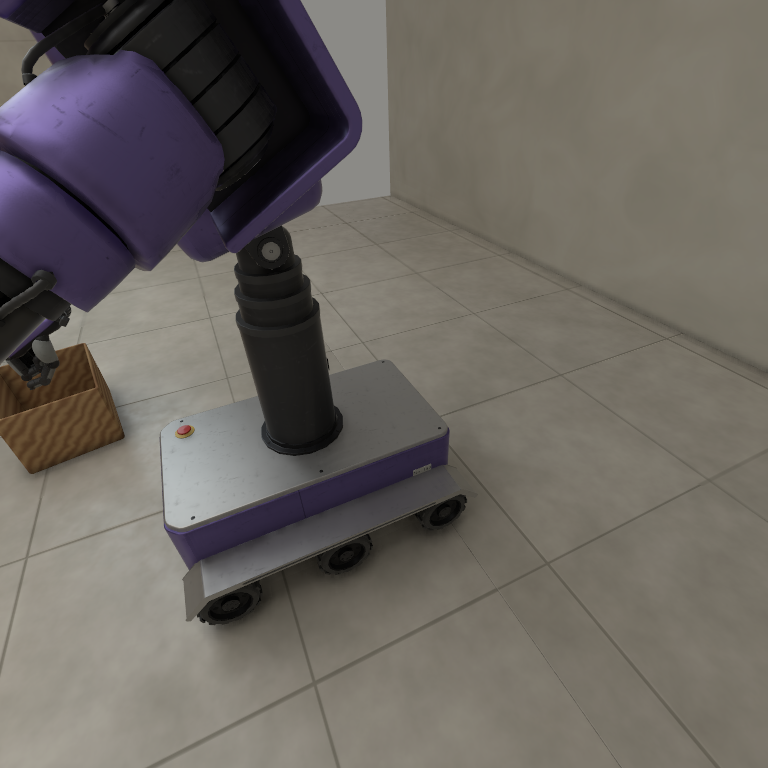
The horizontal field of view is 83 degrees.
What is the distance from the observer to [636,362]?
5.746 feet

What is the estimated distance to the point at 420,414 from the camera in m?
1.102

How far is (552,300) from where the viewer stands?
223.0 centimetres

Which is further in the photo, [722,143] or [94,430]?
[722,143]

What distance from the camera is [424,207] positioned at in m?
3.658

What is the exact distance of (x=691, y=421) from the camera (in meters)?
1.459

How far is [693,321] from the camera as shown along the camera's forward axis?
73.40 inches

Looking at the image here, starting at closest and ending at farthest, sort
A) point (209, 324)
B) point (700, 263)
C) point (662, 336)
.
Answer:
point (700, 263)
point (662, 336)
point (209, 324)

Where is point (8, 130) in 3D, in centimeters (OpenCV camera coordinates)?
(-23.8, -16.1, 27.3)

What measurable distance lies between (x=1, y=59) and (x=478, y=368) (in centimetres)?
323.5

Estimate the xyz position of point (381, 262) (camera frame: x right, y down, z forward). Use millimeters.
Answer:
(-16, -776, 2748)

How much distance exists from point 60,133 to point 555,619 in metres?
1.132

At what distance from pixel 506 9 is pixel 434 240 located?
1.278 metres

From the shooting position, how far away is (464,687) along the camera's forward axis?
859 millimetres

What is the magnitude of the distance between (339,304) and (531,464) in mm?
1352

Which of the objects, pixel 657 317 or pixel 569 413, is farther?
pixel 657 317

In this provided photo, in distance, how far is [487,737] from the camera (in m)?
0.794

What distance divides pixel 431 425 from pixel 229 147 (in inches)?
31.85

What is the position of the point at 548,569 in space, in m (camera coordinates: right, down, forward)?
(0.402, 0.454, 1.052)

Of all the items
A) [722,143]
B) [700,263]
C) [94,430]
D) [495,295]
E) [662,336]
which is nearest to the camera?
[94,430]

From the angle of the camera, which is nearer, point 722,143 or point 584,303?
point 722,143

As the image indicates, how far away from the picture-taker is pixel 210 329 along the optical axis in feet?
6.904

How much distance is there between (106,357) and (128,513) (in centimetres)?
99.2
